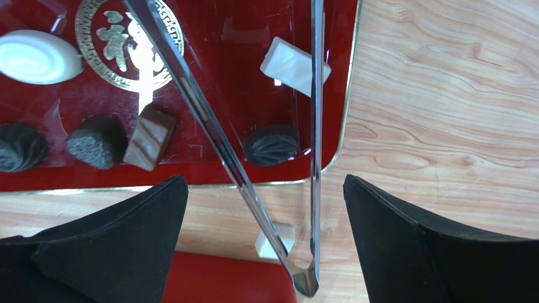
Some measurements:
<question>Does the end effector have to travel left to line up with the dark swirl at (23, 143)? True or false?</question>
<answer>true</answer>
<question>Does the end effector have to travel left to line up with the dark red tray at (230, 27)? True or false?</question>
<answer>true</answer>
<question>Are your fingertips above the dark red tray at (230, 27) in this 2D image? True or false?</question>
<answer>false</answer>
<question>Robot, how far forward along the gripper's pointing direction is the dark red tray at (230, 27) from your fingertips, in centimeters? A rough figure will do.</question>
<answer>6 centimeters</answer>
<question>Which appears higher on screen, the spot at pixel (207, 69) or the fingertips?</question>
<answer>the spot at pixel (207, 69)</answer>
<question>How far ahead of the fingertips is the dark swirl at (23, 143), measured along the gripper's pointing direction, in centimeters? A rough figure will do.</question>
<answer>2 centimeters</answer>
